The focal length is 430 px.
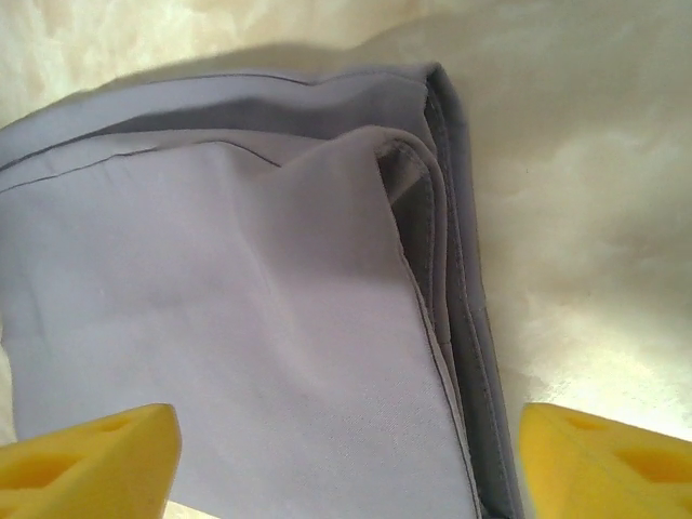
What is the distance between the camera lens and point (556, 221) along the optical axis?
0.380 ft

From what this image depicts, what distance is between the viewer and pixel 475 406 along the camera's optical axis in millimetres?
136

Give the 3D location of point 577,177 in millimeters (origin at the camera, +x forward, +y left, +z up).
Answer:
(111, -61, 23)

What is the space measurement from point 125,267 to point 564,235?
0.22m

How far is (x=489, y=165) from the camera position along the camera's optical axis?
0.12 m

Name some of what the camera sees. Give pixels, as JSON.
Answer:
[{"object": "skirt", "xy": [270, 324]}]

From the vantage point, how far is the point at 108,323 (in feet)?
0.88

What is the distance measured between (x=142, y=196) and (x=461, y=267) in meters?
0.16

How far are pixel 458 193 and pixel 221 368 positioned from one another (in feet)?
0.48

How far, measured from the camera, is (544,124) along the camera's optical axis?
0.11m

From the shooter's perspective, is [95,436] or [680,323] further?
[680,323]

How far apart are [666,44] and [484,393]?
10.3 centimetres

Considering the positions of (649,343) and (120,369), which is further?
(120,369)

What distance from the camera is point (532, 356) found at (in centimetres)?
12.8

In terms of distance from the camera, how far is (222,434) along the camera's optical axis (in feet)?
0.74

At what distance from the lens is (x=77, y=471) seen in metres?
0.06

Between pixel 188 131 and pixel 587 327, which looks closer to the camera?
pixel 587 327

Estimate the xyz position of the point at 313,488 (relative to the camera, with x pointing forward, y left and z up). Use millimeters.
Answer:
(189, 15, -100)
